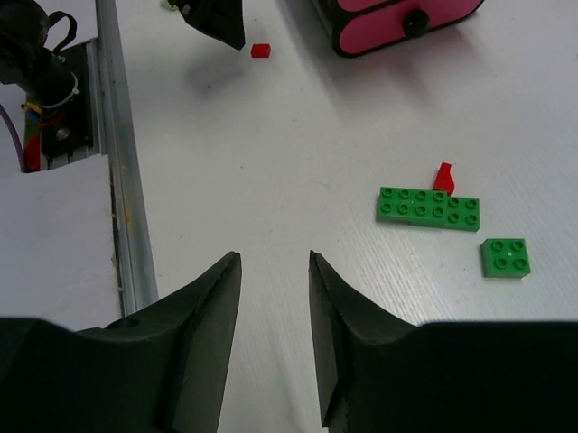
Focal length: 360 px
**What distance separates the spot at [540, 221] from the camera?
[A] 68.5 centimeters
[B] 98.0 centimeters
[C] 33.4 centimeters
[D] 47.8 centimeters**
C

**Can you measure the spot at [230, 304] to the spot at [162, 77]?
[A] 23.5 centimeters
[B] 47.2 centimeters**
B

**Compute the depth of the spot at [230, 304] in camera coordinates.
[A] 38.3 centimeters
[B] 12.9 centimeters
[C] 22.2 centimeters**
B

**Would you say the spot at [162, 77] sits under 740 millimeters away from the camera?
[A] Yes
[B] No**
A

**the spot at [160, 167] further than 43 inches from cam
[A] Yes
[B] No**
B

